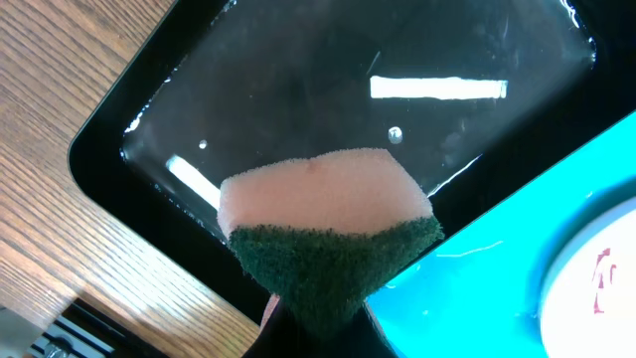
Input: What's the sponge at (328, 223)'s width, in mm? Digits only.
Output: 46
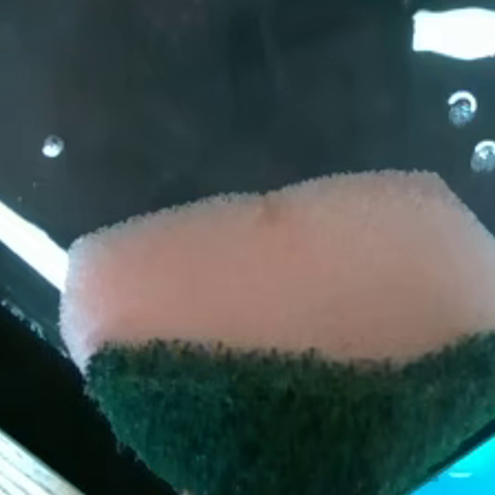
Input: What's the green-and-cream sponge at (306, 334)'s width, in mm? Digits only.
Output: 47
